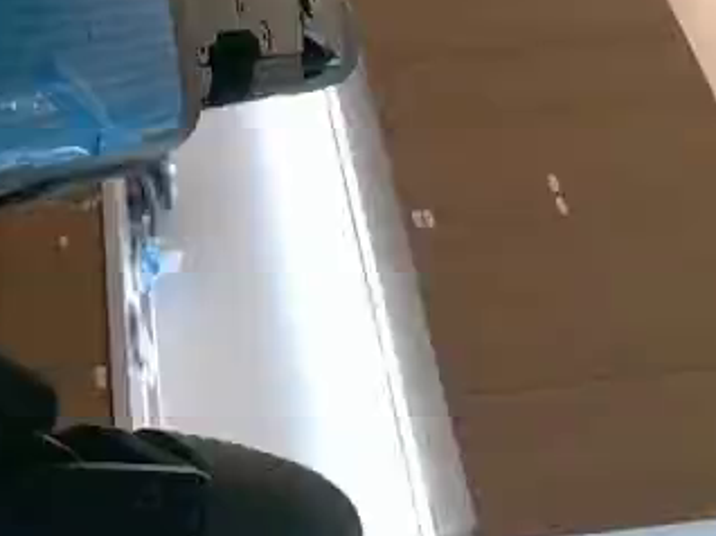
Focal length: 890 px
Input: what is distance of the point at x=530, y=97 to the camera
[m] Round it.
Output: 2.30 metres
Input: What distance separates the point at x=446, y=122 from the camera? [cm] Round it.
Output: 225 centimetres
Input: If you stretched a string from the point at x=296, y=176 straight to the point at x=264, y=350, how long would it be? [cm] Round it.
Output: 55 centimetres
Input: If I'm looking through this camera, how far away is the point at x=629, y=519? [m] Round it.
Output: 1.71 metres
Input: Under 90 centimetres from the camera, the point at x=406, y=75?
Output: No
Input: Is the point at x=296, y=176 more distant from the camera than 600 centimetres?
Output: No
